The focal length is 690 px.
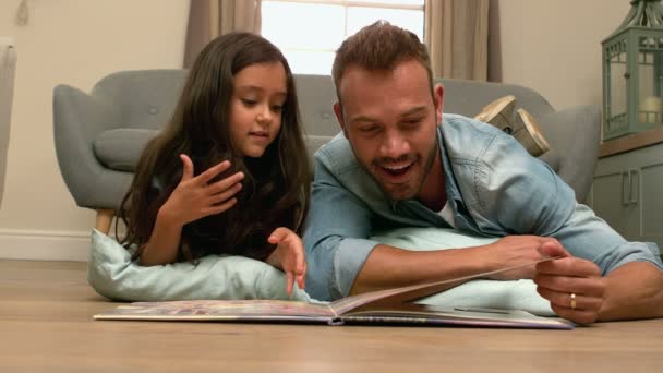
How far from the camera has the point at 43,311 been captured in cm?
104

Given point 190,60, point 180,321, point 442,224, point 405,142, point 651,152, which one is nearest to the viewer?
point 180,321

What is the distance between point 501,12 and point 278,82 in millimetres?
2384

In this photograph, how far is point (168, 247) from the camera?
1.37 meters

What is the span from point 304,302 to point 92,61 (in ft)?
8.68

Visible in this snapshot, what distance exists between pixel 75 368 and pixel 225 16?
2.99m

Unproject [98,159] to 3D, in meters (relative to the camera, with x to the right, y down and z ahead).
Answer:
(-0.81, -0.09, 2.41)

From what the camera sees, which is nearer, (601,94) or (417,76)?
(417,76)

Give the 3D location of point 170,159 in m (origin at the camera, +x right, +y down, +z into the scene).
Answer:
(-0.35, -0.06, 1.49)

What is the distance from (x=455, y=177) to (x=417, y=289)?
47 cm

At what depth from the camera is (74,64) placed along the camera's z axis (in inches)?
132

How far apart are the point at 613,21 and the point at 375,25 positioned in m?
2.89

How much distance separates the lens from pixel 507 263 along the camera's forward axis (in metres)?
1.00

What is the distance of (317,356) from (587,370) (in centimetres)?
23

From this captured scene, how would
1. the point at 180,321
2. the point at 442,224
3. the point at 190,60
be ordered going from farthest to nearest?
the point at 190,60 > the point at 442,224 > the point at 180,321

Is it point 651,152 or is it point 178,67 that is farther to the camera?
point 178,67

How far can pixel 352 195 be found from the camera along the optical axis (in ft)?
4.30

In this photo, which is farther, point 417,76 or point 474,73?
point 474,73

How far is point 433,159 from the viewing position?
1235mm

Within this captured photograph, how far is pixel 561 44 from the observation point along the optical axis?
3654 mm

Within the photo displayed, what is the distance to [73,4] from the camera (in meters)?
3.35

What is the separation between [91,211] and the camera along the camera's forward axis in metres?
3.35

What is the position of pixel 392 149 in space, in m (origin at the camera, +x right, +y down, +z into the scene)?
(0.10, -0.06, 1.13)
